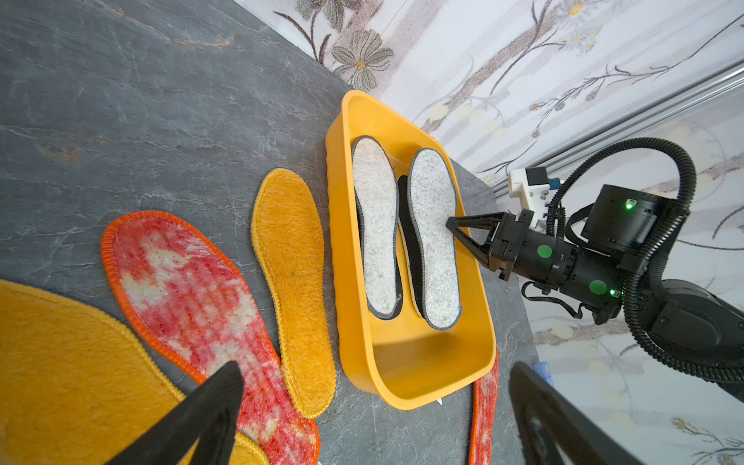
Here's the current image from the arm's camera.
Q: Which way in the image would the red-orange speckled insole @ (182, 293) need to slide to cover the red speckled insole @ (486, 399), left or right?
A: right
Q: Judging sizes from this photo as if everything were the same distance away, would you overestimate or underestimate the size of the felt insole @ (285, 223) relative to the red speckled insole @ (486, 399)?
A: overestimate
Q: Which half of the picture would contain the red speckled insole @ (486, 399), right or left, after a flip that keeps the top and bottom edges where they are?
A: left
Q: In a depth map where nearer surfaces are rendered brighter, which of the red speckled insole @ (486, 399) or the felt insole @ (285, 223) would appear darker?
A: the red speckled insole
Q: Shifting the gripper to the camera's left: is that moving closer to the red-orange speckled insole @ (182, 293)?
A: yes
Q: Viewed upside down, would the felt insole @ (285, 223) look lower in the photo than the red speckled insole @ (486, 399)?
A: yes
